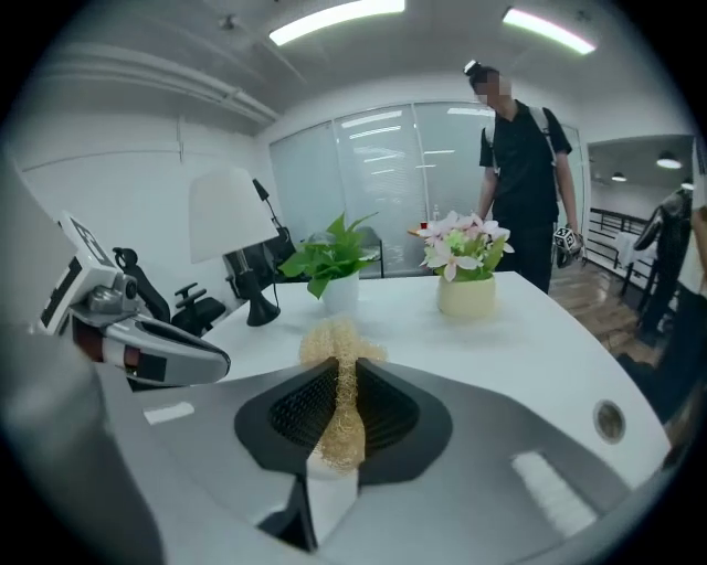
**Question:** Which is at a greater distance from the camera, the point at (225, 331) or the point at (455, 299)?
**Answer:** the point at (225, 331)

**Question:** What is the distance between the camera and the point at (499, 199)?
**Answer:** 65.1 centimeters

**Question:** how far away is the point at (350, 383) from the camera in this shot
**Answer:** 9.9 centimeters

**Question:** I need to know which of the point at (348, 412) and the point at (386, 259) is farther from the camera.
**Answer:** the point at (386, 259)

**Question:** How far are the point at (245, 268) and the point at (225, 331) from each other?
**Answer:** 18.0 centimeters

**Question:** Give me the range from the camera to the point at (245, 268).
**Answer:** 36.8 centimeters

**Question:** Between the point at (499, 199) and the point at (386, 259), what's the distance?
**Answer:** 172.2 centimeters

